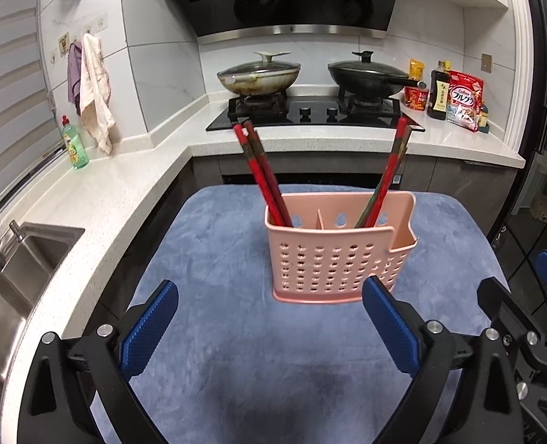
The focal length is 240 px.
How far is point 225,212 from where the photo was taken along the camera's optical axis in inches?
19.22

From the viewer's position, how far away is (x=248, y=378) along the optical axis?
24.5cm

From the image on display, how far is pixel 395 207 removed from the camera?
28.1 cm

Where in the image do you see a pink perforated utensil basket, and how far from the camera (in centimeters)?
(340,258), 25.5 centimeters

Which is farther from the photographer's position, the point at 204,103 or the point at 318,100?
the point at 204,103

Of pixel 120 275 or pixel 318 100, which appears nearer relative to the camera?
pixel 120 275

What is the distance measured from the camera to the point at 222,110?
0.930 metres

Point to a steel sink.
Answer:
(8, 288)

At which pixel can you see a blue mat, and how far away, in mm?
(229, 346), 279 mm

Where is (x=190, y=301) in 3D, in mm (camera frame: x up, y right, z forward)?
(-124, -126, 332)

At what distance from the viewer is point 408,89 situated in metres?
0.826

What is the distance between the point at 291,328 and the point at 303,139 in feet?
1.637

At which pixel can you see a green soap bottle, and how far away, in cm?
(75, 147), 61.8 cm

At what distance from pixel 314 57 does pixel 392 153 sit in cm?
100.2

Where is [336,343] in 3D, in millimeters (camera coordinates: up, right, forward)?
(-160, 83, 274)

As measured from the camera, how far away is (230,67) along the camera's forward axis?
0.975 meters

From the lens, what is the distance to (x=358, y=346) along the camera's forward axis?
10.48 inches

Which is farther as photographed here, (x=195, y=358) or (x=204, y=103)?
(x=204, y=103)

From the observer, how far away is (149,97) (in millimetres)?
612

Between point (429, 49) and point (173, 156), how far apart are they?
1.313m

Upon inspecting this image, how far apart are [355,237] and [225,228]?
0.281 metres
